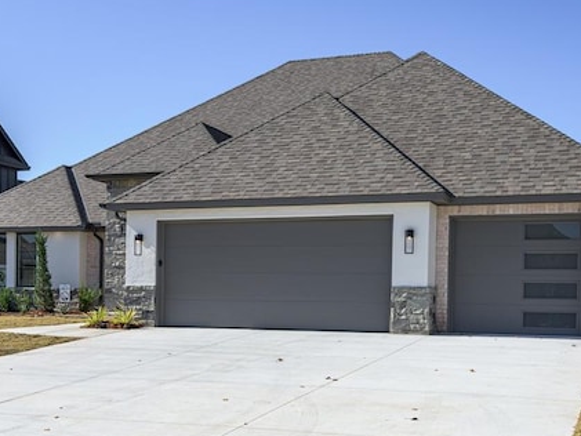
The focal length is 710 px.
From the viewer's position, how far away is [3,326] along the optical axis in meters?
17.2

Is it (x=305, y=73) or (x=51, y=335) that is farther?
(x=305, y=73)

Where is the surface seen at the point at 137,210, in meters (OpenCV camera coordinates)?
(-3.60, -0.18, 16.58)

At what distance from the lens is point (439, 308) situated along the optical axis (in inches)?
602

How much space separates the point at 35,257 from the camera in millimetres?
22905

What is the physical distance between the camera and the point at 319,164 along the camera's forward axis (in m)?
16.1

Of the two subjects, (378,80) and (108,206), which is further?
(378,80)

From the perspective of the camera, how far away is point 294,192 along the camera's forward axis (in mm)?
15399

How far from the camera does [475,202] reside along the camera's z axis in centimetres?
1494

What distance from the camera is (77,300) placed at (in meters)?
21.8

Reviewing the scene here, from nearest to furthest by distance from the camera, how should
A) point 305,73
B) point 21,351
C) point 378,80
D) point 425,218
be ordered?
point 21,351, point 425,218, point 378,80, point 305,73

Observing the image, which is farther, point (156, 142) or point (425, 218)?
point (156, 142)

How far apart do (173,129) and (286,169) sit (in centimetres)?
782

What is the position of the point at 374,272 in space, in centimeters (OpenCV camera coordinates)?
(179, 117, 1524)

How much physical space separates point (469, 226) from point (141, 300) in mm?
7651

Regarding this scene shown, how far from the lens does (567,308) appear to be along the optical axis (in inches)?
589

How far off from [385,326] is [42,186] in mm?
14743

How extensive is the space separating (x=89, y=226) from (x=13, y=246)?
3.20 m

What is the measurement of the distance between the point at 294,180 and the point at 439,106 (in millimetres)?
4487

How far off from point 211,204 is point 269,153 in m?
2.08

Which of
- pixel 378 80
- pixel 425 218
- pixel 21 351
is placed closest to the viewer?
pixel 21 351

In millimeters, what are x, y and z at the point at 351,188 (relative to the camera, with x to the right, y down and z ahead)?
(1268, -617, 15062)

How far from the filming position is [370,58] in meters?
22.9
